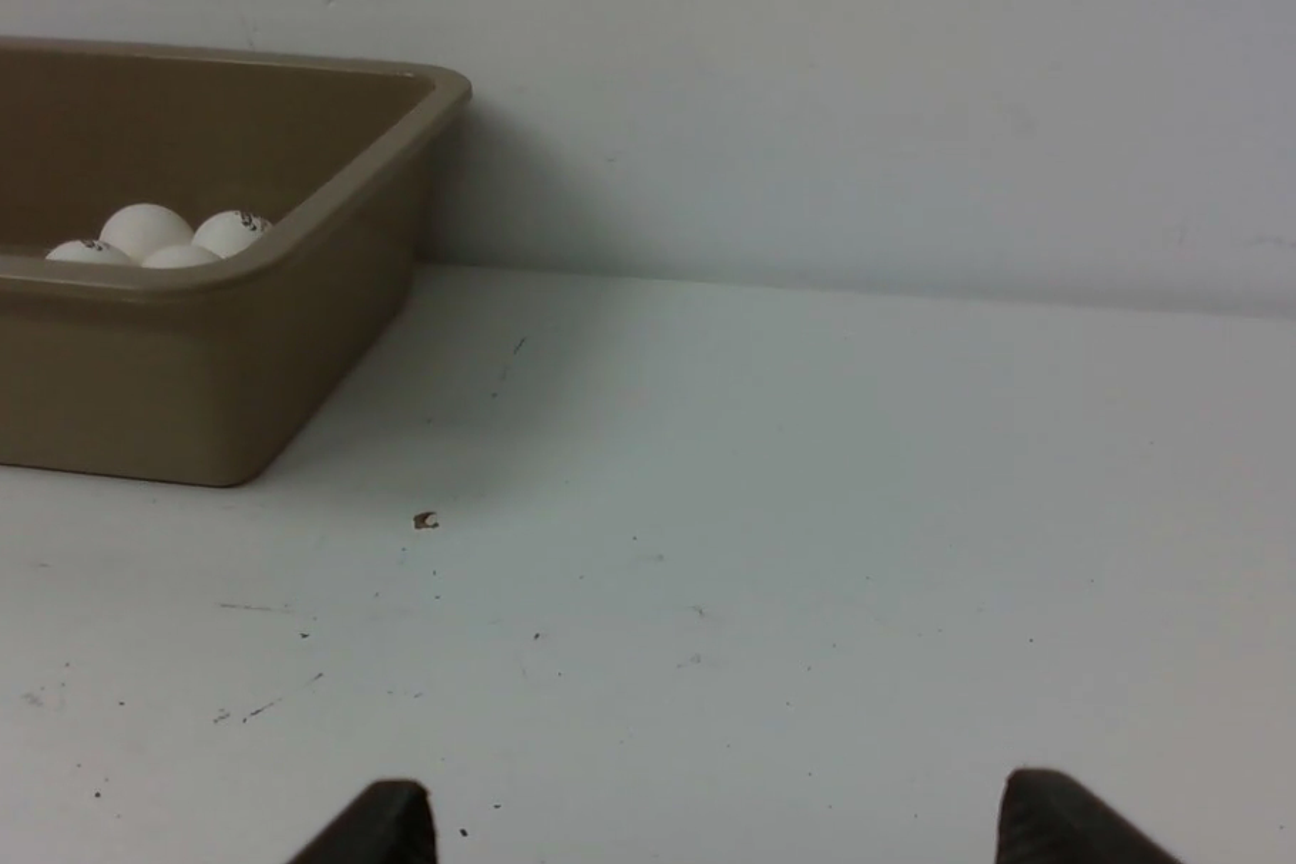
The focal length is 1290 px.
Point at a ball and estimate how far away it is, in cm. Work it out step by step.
Location: (145, 225)
Edges: (110, 244), (179, 216)
Apparent span = sqrt((179 - 110)^2 + (244 - 216)^2) = 74 px
Real span: about 3.0 cm
Distance = focal length * real span / apparent span = 1290 * 3.0 / 74 = 52.3 cm
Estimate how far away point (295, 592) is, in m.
0.397
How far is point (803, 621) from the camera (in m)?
0.388
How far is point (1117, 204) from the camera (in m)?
0.559
